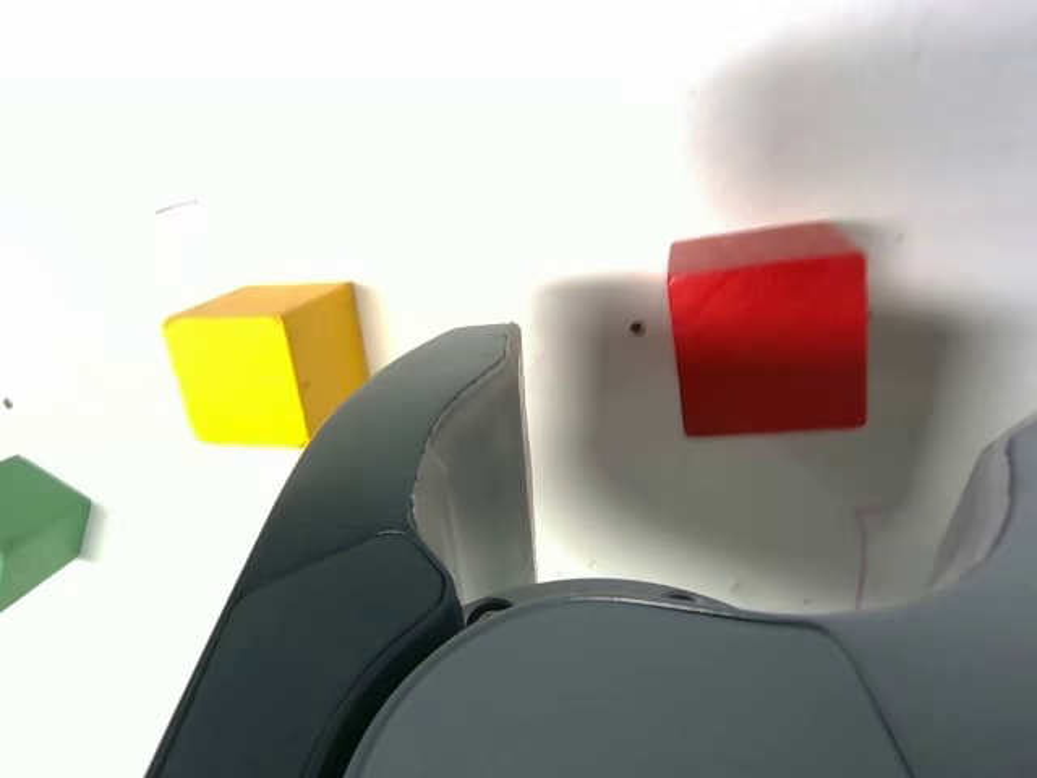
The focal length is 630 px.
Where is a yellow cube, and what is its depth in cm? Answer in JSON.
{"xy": [264, 362], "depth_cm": 17.4}
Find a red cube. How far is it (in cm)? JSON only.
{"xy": [768, 328], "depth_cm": 14.2}
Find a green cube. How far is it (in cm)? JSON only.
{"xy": [34, 527], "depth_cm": 25.6}
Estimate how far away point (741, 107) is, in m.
0.157
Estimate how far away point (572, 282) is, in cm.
18.5
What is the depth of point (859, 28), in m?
0.145
